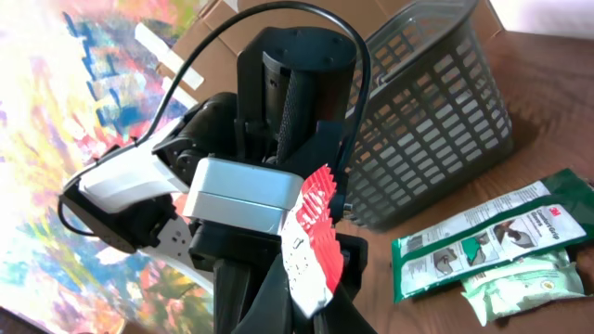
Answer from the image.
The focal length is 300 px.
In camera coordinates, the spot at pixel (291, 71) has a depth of 6.5 in.
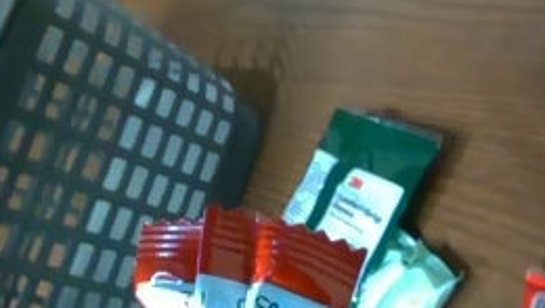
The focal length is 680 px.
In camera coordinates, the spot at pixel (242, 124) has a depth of 24.8 in.
